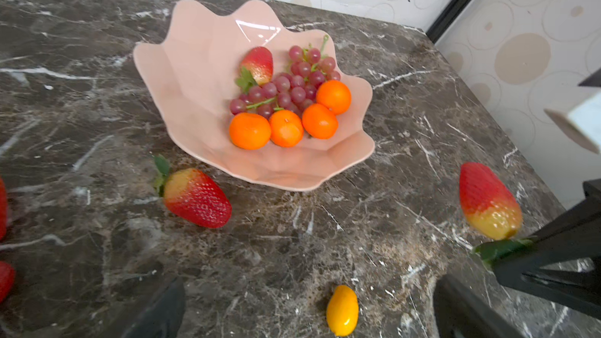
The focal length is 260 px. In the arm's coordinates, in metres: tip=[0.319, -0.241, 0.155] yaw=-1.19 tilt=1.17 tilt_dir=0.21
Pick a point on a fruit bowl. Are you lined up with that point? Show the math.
Fruit bowl: at (187, 68)
Spot straight below the gripper: (233, 332)
Gap right in the image: about -0.094 m
Gap up in the image: about 0.219 m
Image right, in the arm's axes = (cos(yaw), sin(yaw)) = (cos(-1.19), sin(-1.19)) = (0.372, -0.928)
Image up, in the arm's axes = (-sin(yaw), cos(yaw)) = (0.928, 0.372)
Move = gap right * image right + gap up * image up = -0.094 * (0.372, -0.928) + 0.219 * (0.928, 0.372) = (0.168, 0.169) m
New position = tip + move = (0.319, -0.241) + (0.168, 0.169) = (0.487, -0.072) m
Distance to move = sqrt(0.168^2 + 0.169^2) = 0.238 m
Lined up (within 0.02 m)? 0.238 >= 0.02, so no
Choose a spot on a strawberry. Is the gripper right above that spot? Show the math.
Strawberry: at (490, 206)
Spot straight below the gripper: (233, 332)
Gap right in the image: about 0.148 m
Gap up in the image: about 0.063 m
Image right, in the arm's axes = (cos(yaw), sin(yaw)) = (cos(-1.19), sin(-1.19)) = (0.372, -0.928)
Image up, in the arm's axes = (-sin(yaw), cos(yaw)) = (0.928, 0.372)
Move = gap right * image right + gap up * image up = 0.148 * (0.372, -0.928) + 0.063 * (0.928, 0.372) = (0.114, -0.114) m
New position = tip + move = (0.319, -0.241) + (0.114, -0.114) = (0.433, -0.355) m
Distance to move = sqrt(0.114^2 + (-0.114)^2) = 0.161 m
Lined up (within 0.02 m)? 0.161 >= 0.02, so no
